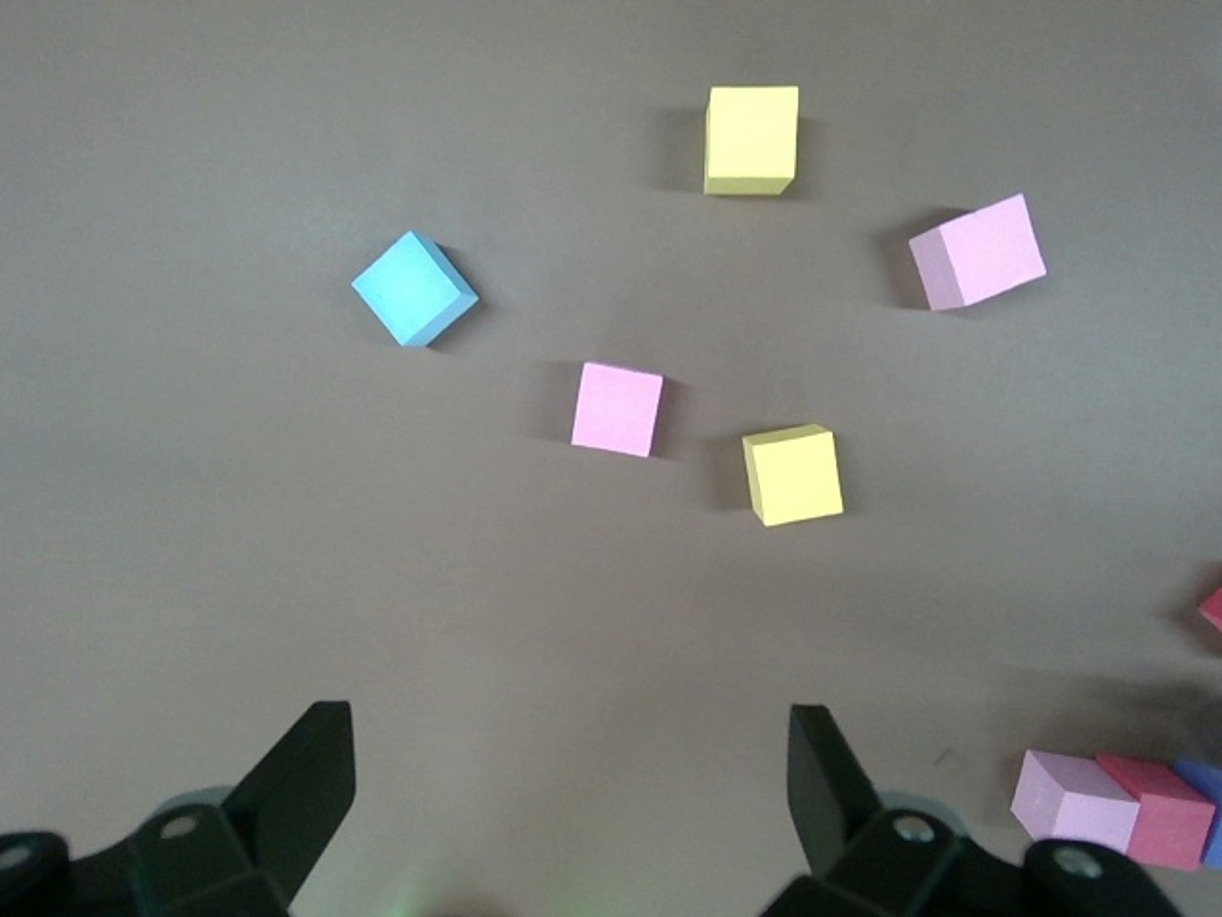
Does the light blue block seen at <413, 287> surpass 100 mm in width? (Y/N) N.
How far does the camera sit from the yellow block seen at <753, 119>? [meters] Approx. 0.51 m.
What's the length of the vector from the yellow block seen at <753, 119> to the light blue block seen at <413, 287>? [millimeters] Approx. 271 mm.
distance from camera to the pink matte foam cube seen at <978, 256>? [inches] Approx. 21 in.
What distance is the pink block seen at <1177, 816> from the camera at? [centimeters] Approx. 59 cm.
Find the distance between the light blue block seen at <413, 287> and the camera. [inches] Approx. 22 in.
